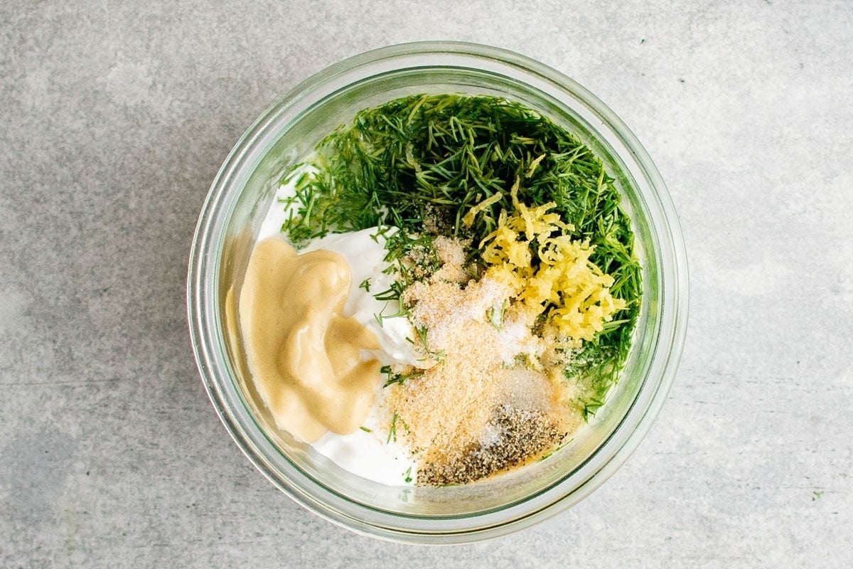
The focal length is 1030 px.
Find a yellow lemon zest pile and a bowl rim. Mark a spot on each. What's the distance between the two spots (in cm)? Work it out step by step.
Yellow lemon zest pile: pixel (553, 270), depth: about 25.4 cm
Bowl rim: pixel (224, 205), depth: about 26.6 cm
Gap across the image: about 8.5 cm
Depth gap = 26.6 - 25.4 = 1.2 cm
Straight-line distance = sqrt(gap across the image^2 + depth gap^2) = sqrt(8.5^2 + 1.2^2) = 8.6 cm
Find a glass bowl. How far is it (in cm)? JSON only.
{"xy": [251, 205], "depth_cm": 27.4}
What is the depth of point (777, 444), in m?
0.300
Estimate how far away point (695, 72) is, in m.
0.296
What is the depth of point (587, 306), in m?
0.254
